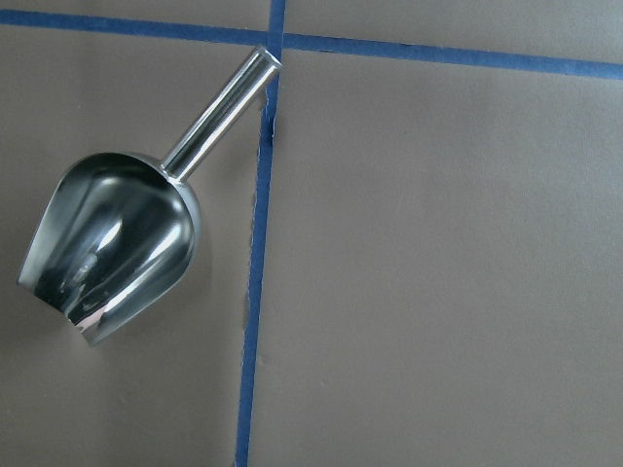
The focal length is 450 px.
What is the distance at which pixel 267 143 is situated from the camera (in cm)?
31.5

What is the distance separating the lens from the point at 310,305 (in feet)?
1.083

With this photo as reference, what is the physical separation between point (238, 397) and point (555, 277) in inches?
9.79

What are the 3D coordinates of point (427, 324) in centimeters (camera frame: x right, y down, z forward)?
(8.4, 6.8, 33.0)

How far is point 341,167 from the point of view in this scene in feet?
1.038

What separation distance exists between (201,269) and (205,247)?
0.016 m

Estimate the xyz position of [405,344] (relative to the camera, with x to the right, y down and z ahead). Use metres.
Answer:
(0.068, 0.083, 0.333)

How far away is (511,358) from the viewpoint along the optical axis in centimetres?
33.2

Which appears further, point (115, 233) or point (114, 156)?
point (115, 233)

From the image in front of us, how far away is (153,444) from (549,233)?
334mm

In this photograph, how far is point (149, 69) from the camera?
31.0 cm

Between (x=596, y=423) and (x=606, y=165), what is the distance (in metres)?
0.193

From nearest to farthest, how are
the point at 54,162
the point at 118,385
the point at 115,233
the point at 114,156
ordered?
1. the point at 114,156
2. the point at 115,233
3. the point at 54,162
4. the point at 118,385

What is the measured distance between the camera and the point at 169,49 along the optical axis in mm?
308

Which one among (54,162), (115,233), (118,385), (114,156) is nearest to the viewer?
(114,156)

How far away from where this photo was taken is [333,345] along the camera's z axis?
0.334 metres

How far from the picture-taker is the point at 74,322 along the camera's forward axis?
31.7 centimetres

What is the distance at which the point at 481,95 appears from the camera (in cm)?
30.8

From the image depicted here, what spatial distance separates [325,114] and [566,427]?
0.966ft

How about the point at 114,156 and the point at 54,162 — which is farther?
the point at 54,162

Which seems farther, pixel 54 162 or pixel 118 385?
pixel 118 385

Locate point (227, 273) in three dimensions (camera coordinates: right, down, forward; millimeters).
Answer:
(-62, 31, 328)

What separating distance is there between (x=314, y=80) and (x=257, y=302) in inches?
6.41
